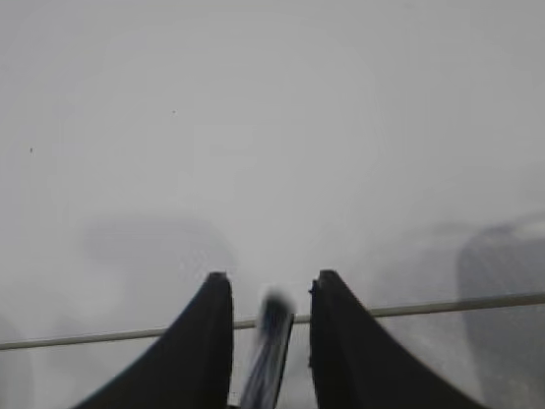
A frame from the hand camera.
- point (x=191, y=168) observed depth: 0.373 m
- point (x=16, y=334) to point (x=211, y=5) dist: 0.364 m
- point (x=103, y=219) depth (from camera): 0.353 m
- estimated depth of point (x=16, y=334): 0.308 m
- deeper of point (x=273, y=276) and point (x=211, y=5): point (x=211, y=5)
